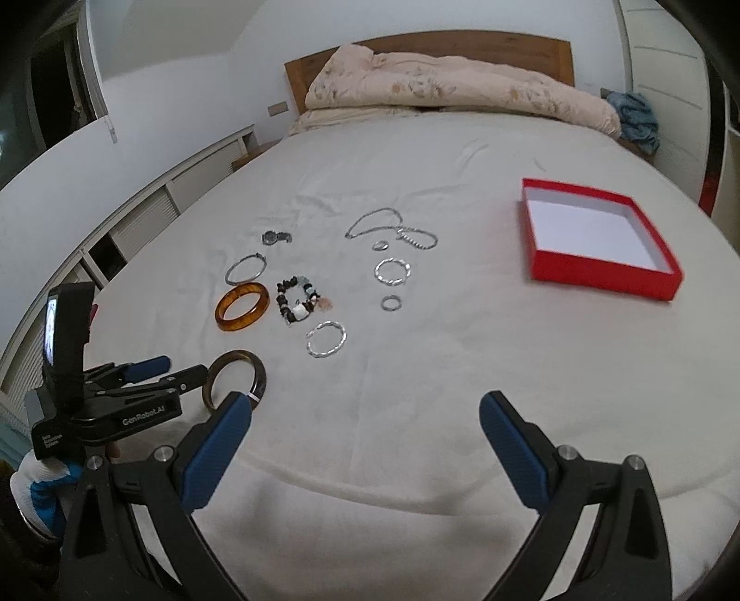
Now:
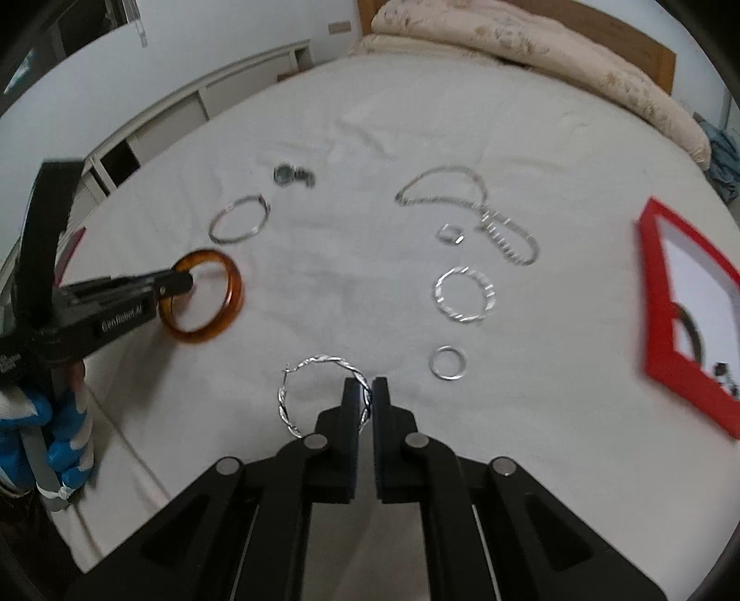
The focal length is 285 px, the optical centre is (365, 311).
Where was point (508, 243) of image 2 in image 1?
[415, 241]
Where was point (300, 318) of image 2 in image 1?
[302, 306]
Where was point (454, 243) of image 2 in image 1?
[383, 249]
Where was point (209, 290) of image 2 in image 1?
[237, 310]
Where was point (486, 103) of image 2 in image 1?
[403, 155]
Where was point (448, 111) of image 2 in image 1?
[375, 171]
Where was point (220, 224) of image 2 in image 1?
[232, 275]
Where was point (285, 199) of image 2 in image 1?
[275, 252]
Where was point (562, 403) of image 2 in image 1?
[465, 305]
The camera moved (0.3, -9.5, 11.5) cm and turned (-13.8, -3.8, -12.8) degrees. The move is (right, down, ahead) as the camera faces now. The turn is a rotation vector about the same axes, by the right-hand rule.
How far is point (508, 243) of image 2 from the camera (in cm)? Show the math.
Match in image 1: (415, 241)
Lens distortion: too large to triangulate
Depth ~ 19.2 cm
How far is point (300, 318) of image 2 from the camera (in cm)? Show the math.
Match in image 1: (302, 306)
Lens distortion: small
Corrected for the turn = (302, 306) rotated by (13.8, 3.8, 12.8) degrees = (330, 224)
Parallax in y = 224 - 318 = -94 px
Pixels from centre = 224 - 311 = -87 px
Depth = (focal length * move down - pixels from centre * move ahead) / parallax = (285 * (-9.5) - (-87) * 11.5) / (-94) = (-2707.5 - (-1000.5)) / (-94) = -1707 / (-94) = 18.2 cm
